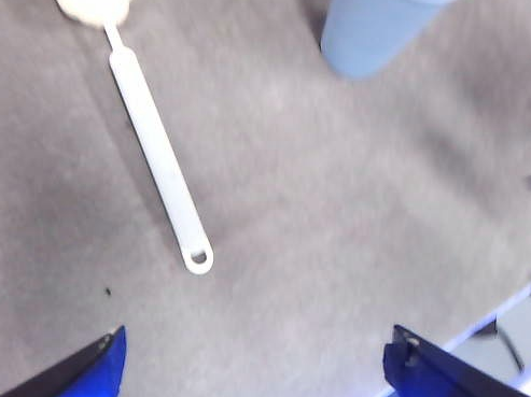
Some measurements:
Question: Mirror the photo across its vertical centre line. From the cup @ (374, 30), which way is the brush @ (158, 159) now, right or left?
Answer: right

Question: If a grasp were aimed at the exact centre of this view, on which side of the gripper would the brush @ (158, 159) be, left or right?
Answer: left

